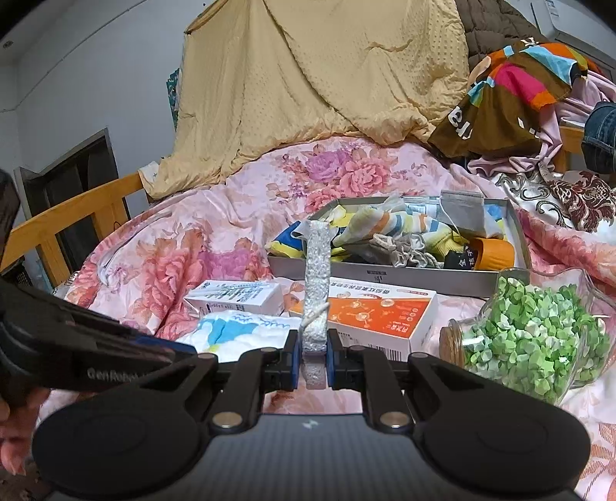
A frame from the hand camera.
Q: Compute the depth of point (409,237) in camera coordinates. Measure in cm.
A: 30.6
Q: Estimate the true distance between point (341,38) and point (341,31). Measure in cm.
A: 4.6
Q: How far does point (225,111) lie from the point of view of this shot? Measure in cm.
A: 97.8
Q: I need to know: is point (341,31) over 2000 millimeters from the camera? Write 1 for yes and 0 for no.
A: 0
